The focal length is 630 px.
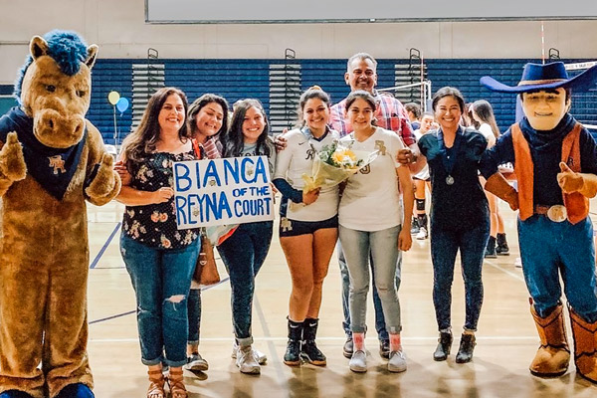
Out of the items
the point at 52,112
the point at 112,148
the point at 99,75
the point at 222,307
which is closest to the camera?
the point at 52,112

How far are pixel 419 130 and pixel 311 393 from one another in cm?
534

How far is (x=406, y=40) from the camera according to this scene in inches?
593

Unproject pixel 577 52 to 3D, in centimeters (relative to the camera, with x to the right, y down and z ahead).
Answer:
(668, -351, 1508)

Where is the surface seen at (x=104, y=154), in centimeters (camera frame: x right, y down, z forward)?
(-84, -19, 275)

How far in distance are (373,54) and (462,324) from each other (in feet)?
38.0

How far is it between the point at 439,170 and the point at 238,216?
1136 millimetres

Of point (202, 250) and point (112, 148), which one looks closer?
point (202, 250)

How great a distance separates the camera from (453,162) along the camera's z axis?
3.43 m

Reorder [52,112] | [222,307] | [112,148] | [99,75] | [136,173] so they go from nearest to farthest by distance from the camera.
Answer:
[52,112]
[136,173]
[222,307]
[112,148]
[99,75]

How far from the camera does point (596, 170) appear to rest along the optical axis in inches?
126

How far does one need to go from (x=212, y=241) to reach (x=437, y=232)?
1240 millimetres

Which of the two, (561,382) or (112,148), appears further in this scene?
(112,148)

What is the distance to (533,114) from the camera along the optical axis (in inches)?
129

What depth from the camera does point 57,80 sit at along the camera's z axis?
258cm

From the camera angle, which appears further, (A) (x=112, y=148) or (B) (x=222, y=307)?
(A) (x=112, y=148)

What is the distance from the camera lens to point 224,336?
13.4 feet

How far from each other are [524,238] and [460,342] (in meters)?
0.76

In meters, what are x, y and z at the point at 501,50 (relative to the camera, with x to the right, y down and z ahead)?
(4.83, -3.53, 14.95)

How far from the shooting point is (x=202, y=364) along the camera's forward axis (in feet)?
11.2

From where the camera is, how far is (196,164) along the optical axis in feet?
10.2

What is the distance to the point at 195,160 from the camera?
10.2 ft

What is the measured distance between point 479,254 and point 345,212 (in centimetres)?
78
